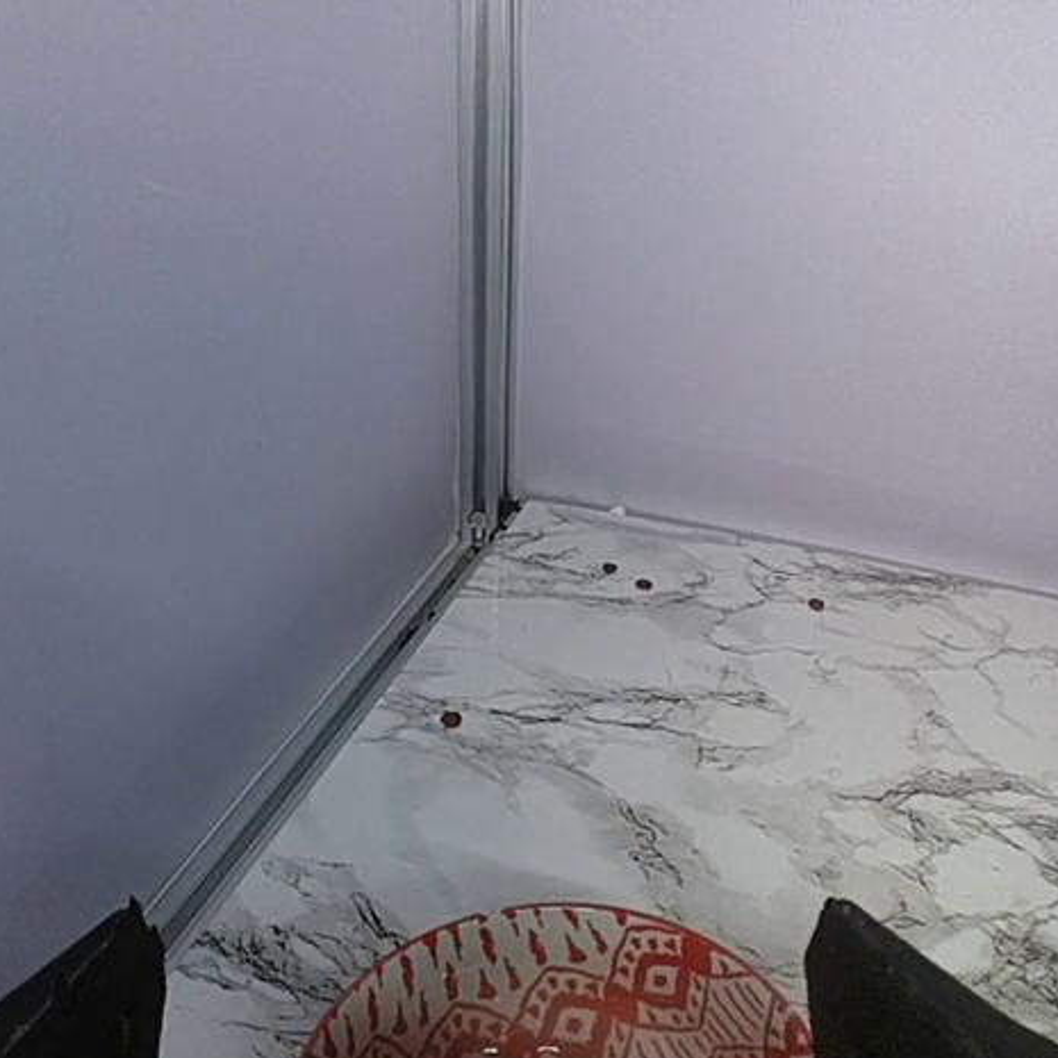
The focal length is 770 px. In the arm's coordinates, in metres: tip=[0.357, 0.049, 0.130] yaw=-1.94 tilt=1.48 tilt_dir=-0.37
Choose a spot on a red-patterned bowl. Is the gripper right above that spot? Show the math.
Red-patterned bowl: pixel (524, 999)
Spot straight below the gripper: below the picture
Gap right in the picture: about 0.012 m
Gap up in the picture: about 0.046 m
Picture right, in the arm's axes = (cos(yaw), sin(yaw)) = (cos(-1.94), sin(-1.94)) = (-0.361, -0.933)
Picture up, in the arm's axes = (-sin(yaw), cos(yaw)) = (0.933, -0.361)
Move = gap right * picture right + gap up * picture up = 0.012 * (-0.361, -0.933) + 0.046 * (0.933, -0.361) = (0.039, -0.028) m
Target = tip + move = (0.357, 0.049) + (0.039, -0.028) = (0.396, 0.021) m
Distance to move = sqrt(0.039^2 + (-0.028)^2) = 0.048 m
Lined up (within 0.02 m)? 0.048 >= 0.02, so no
